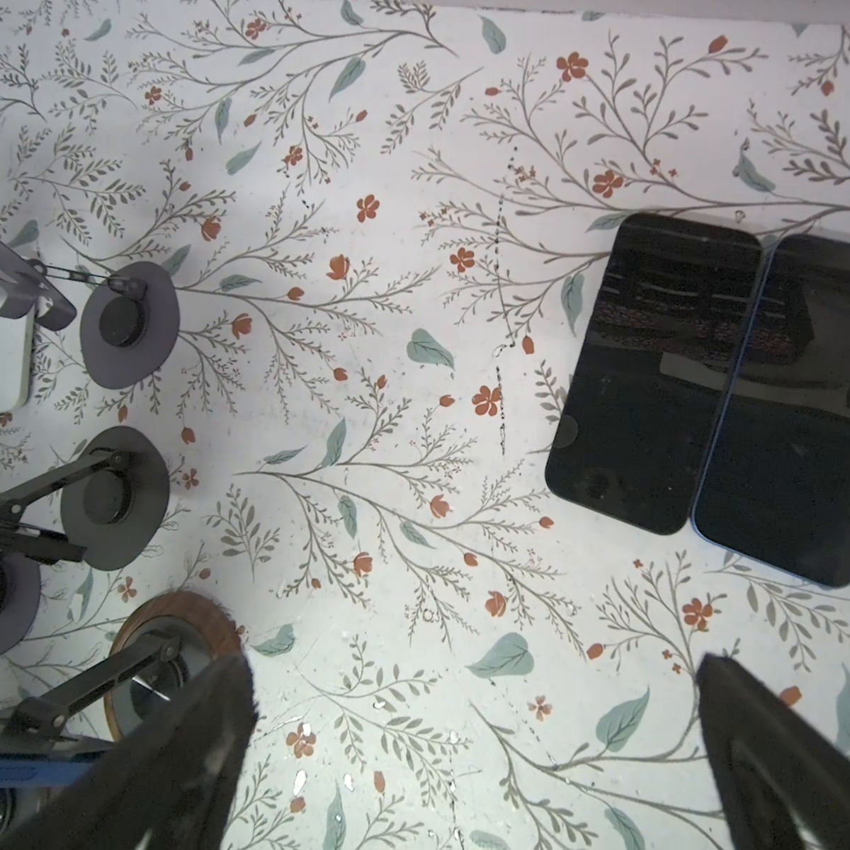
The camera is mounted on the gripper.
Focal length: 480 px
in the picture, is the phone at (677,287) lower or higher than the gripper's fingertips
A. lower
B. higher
B
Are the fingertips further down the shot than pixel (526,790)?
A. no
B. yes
A
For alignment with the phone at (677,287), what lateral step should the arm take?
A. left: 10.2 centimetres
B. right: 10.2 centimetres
B
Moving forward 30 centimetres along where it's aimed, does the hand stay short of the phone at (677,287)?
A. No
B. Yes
A
